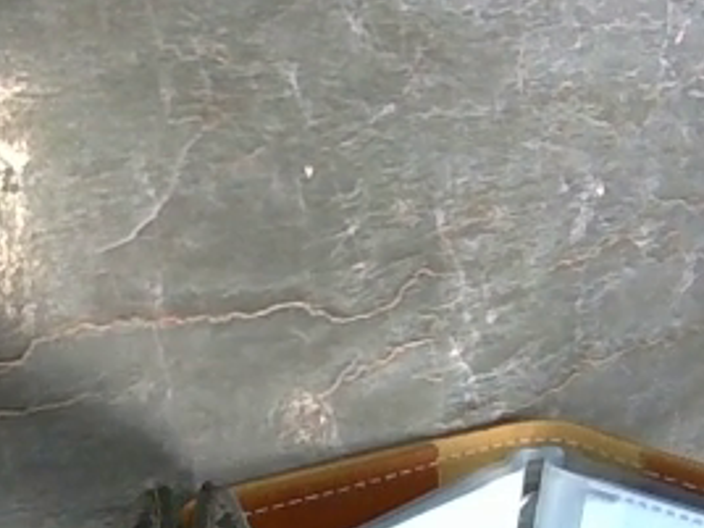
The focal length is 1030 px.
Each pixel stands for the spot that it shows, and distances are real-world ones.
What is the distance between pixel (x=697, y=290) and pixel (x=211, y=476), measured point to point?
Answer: About 10 cm.
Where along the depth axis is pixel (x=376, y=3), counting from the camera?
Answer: About 15 cm.
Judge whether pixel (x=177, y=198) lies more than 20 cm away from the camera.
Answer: Nope.
